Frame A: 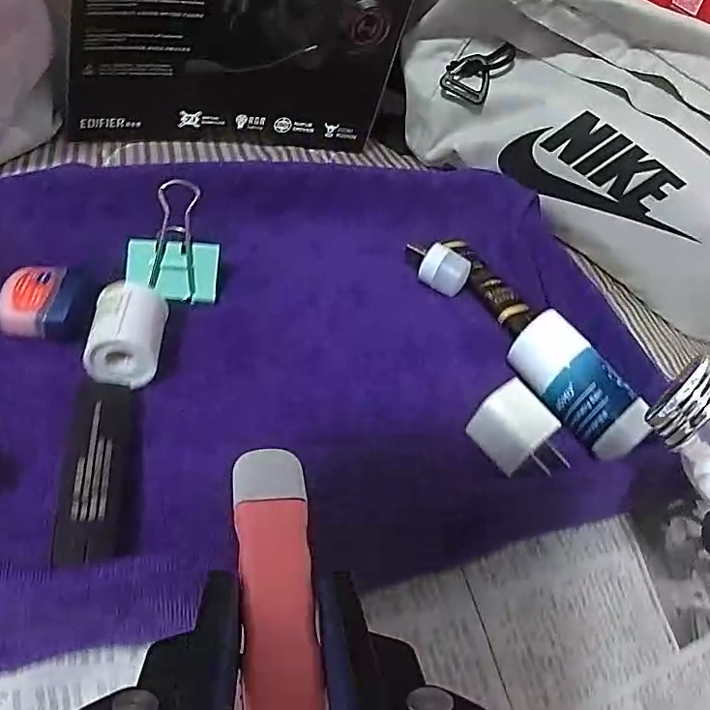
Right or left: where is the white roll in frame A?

left

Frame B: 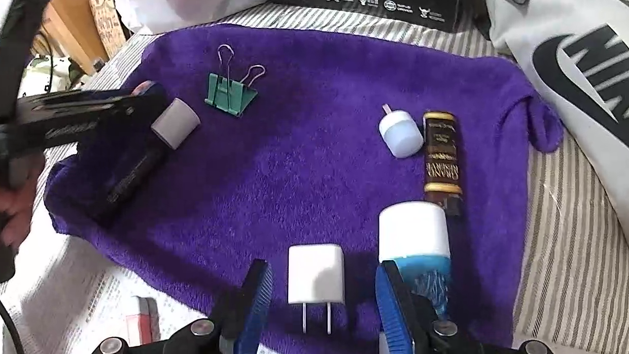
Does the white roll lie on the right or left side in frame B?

left

